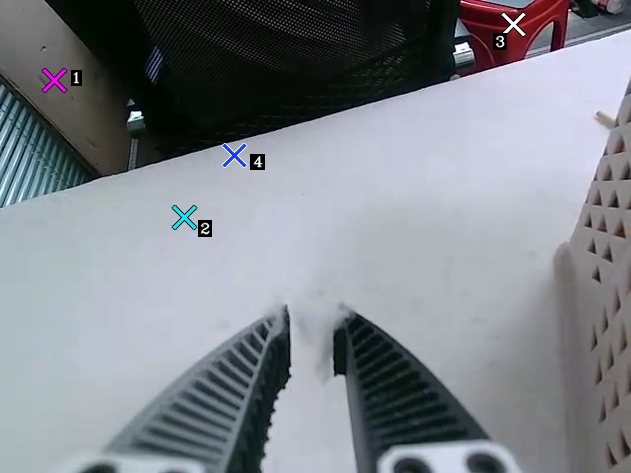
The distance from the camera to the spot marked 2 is 35.1 cm.
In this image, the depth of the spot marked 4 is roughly 38.9 cm.
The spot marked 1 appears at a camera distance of 109.9 cm.
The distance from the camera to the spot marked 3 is 107.8 cm.
